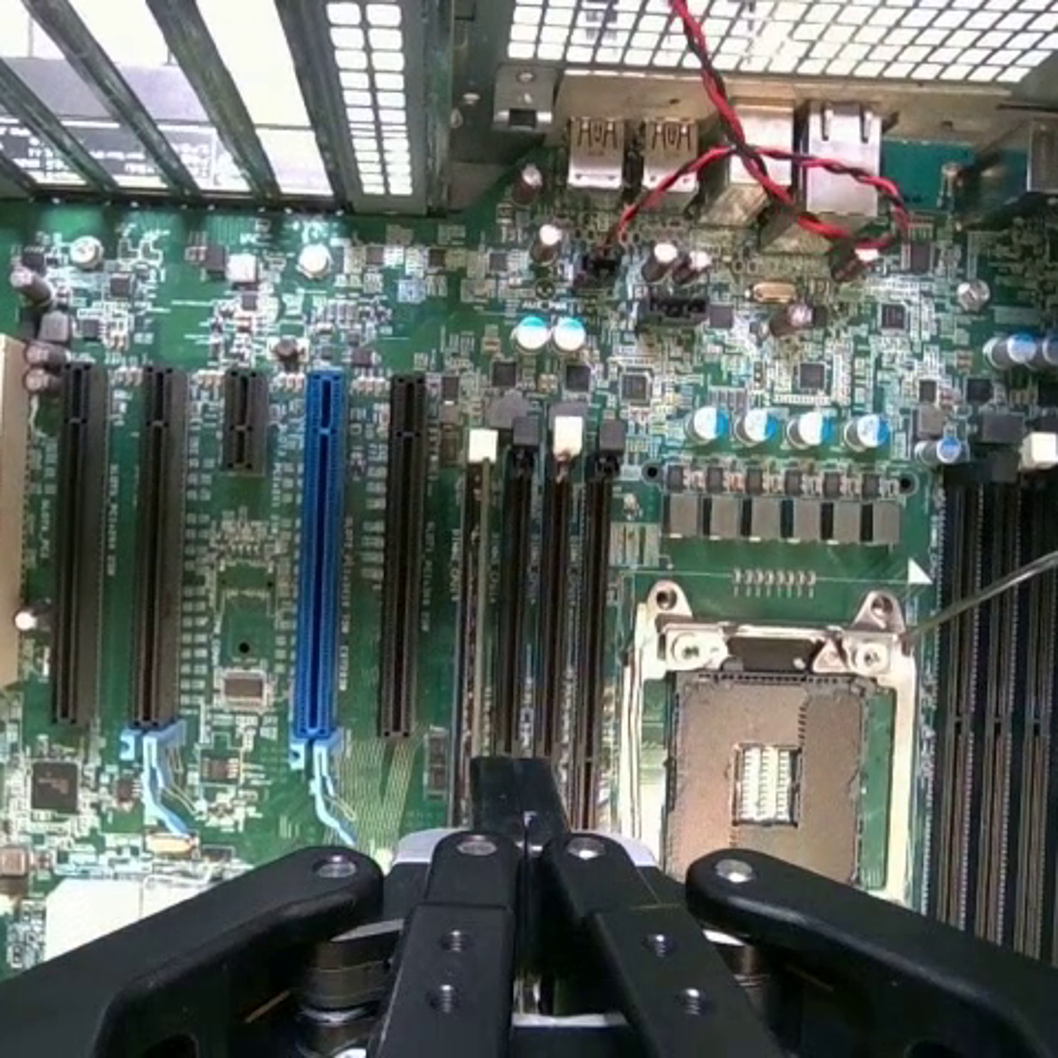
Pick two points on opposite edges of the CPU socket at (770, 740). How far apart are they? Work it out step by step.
True span: about 6.5 cm
Edge pixels: (669, 736), (916, 747)
Span in pixels = sqrt((916 - 669)^2 + (747 - 736)^2) = 247 px
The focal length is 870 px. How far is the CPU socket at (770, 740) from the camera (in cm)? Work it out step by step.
Depth = focal length * true span / span in pixels = 870 * 6.5 / 247 = 22.9 cm
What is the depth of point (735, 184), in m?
0.196
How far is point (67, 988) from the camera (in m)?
0.079
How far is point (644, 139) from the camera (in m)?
0.208
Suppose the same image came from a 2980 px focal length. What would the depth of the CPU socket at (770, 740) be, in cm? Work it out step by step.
Depth = focal length * true span / span in pixels = 2980 * 6.5 / 247 = 78.4 cm
